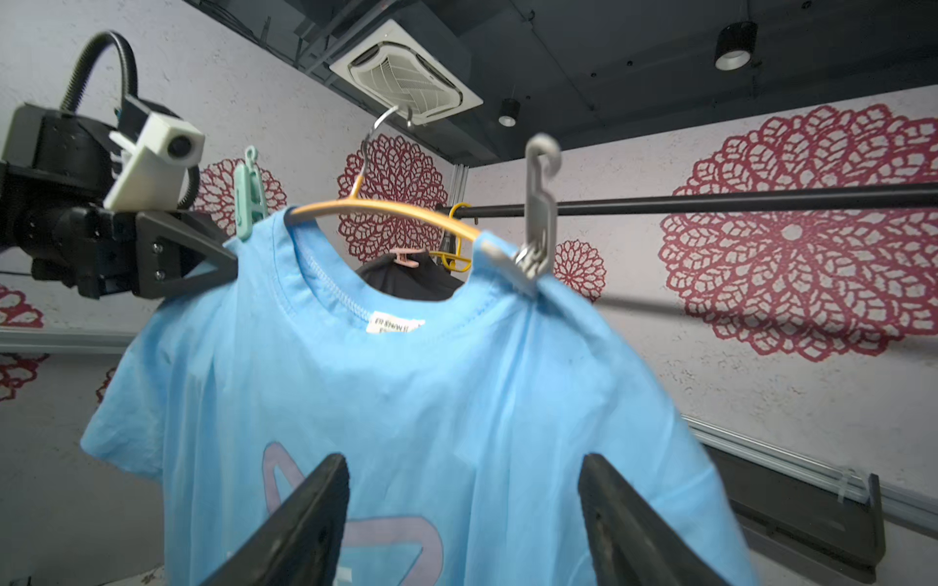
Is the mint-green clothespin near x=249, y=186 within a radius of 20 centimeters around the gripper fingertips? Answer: no
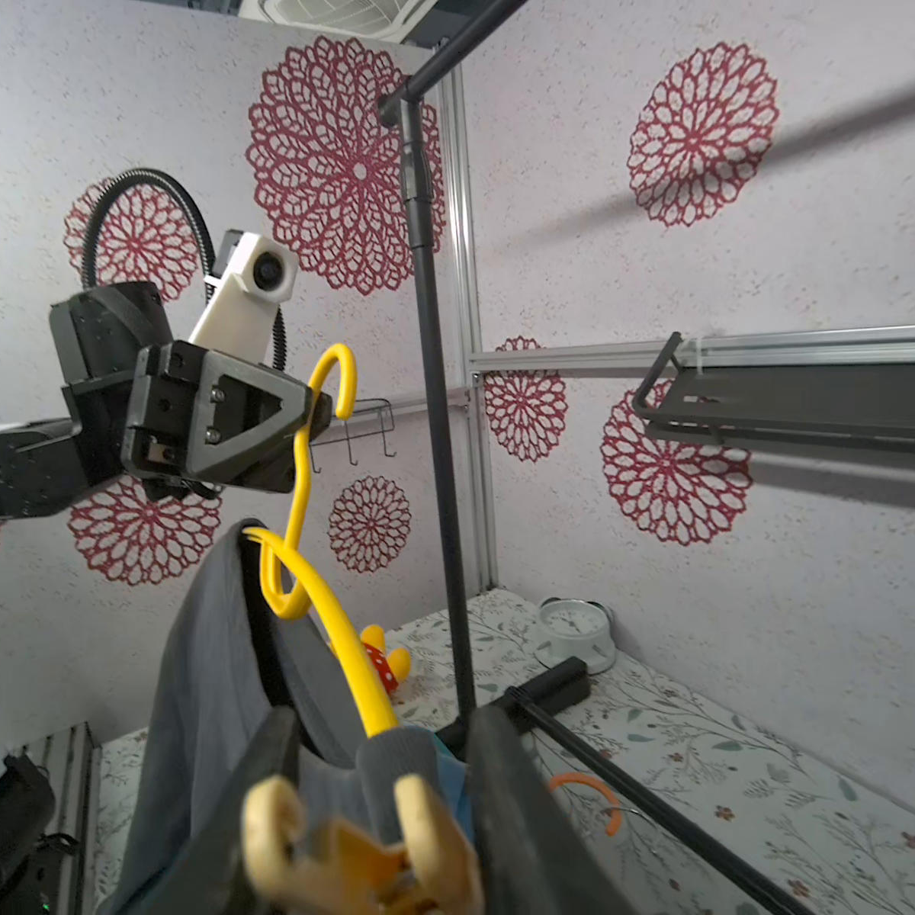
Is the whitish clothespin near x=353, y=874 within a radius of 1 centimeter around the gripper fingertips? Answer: no
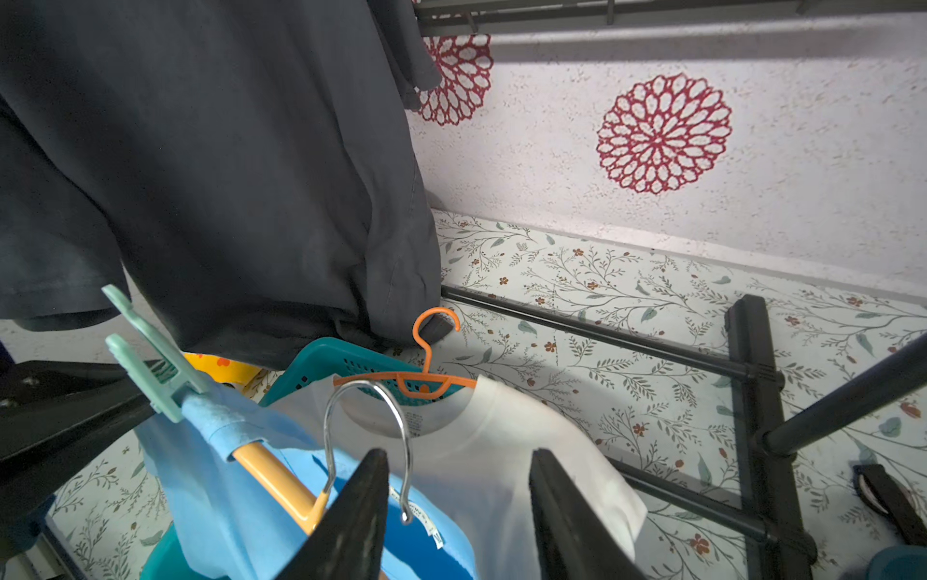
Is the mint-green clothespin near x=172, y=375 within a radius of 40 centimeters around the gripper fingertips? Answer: yes
